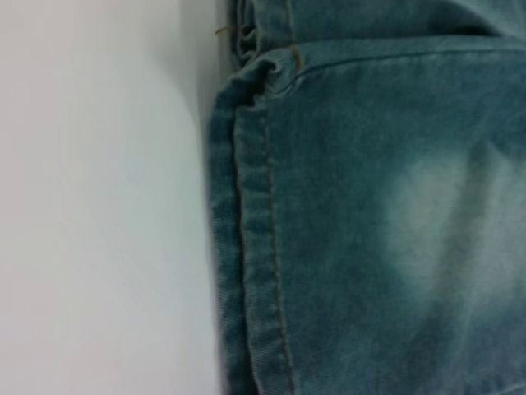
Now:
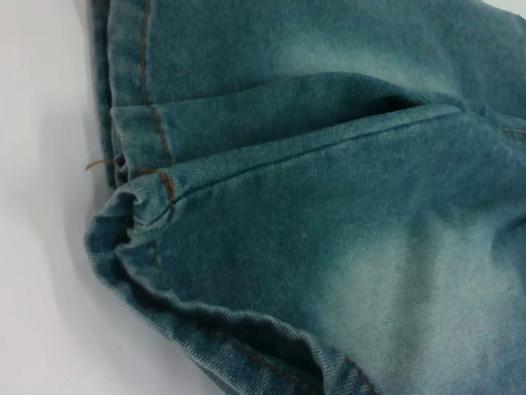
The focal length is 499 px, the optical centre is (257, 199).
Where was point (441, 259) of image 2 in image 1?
[494, 187]
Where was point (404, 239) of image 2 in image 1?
[465, 161]
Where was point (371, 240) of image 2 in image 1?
[438, 156]
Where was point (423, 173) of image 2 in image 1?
[492, 103]
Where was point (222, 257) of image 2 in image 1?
[315, 139]
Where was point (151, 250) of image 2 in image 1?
[262, 119]
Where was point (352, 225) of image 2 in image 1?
[424, 138]
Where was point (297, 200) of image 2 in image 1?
[383, 101]
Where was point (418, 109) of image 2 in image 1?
[501, 39]
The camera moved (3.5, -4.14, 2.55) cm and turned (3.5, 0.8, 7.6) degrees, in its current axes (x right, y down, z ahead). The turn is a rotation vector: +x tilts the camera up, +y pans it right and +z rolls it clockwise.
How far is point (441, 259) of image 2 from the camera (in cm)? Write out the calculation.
In image 1: (494, 187)
Lens distortion: small
Without the rotation = (494, 187) rotated by (-3.5, -0.8, -7.6) degrees = (484, 187)
Disparity in y = 187 − 259 = -72 px
Pixels from centre = 187 − 199 = -12 px
Depth = (focal length × move down − pixels from centre × move ahead) / disparity = (499 × (-4.14) − (-12) × 2.55) / (-72) = (-2065.86 − (-30.6)) / (-72) = -2035.26 / (-72) = 28.3 cm
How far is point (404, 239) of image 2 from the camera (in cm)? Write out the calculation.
In image 1: (465, 161)
Lens distortion: small
Without the rotation = (465, 161) rotated by (-3.5, -0.8, -7.6) degrees = (451, 165)
Disparity in y = 165 − 239 = -74 px
Pixels from centre = 165 − 199 = -34 px
Depth = (focal length × move down − pixels from centre × move ahead) / disparity = (499 × (-4.14) − (-34) × 2.55) / (-74) = (-2065.86 − (-86.7)) / (-74) = -1979.16 / (-74) = 26.7 cm
